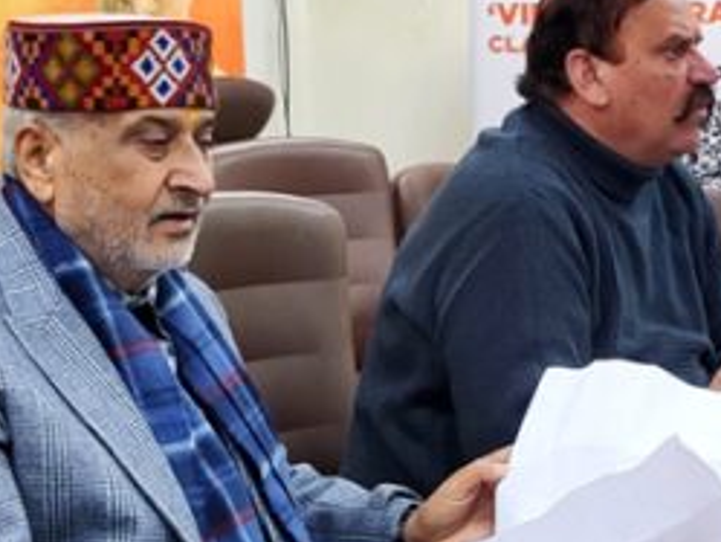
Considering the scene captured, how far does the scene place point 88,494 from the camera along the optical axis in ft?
5.84

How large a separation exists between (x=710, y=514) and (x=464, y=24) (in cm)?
507

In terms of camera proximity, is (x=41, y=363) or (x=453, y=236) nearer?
(x=41, y=363)

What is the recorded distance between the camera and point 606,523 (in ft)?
5.20

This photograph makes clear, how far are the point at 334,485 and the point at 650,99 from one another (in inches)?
31.5

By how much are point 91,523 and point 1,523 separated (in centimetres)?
10

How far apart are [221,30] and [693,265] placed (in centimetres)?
274

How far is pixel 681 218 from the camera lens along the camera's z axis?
2884 millimetres

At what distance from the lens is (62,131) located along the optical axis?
1977 mm

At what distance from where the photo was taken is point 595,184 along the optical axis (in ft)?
8.61

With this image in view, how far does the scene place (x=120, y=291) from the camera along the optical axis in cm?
200

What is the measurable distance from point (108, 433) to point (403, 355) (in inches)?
25.9

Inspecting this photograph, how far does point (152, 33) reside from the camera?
1.99 meters

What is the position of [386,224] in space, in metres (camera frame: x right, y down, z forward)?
(0.06, -0.11, 4.13)

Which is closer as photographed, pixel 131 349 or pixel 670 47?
pixel 131 349

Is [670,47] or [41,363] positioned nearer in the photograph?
[41,363]

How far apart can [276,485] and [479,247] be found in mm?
454

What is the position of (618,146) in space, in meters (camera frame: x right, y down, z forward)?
(0.38, -0.19, 2.64)

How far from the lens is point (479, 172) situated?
240 centimetres

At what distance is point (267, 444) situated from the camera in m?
2.07

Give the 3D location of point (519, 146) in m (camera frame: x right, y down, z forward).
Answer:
(0.23, -0.18, 2.52)
